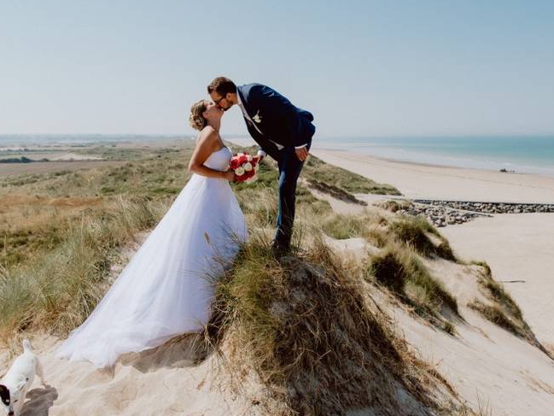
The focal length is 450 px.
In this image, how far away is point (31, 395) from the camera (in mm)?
4056

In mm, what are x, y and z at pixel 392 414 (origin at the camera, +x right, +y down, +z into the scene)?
(961, 1716, 3687)

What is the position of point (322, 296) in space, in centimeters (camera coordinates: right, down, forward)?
(42, 80, 407)

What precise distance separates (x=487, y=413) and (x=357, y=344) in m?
1.47

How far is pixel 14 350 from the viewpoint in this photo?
498 centimetres

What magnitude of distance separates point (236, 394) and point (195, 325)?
0.80 m

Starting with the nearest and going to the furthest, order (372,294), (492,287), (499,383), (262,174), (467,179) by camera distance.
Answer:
(499,383), (372,294), (492,287), (262,174), (467,179)

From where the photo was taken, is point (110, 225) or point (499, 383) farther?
point (110, 225)

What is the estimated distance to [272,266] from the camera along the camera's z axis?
159 inches

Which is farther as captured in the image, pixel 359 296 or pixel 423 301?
pixel 423 301

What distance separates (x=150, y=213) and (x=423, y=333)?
5.18 m

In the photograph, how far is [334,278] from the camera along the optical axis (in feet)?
14.1

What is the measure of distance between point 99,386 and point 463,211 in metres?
25.1

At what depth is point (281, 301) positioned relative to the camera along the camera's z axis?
3.89 m

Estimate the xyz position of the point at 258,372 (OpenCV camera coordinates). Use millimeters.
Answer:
(-141, 1300, 3622)

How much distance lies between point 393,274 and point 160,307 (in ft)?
15.8

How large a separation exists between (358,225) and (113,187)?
73.4 feet

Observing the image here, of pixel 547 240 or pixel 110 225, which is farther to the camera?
pixel 547 240

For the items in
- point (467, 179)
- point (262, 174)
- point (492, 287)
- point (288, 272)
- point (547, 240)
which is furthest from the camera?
point (467, 179)

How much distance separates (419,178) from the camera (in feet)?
143

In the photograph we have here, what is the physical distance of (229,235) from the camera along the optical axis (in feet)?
14.3

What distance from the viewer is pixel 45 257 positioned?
7505mm

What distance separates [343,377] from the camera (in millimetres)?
3787
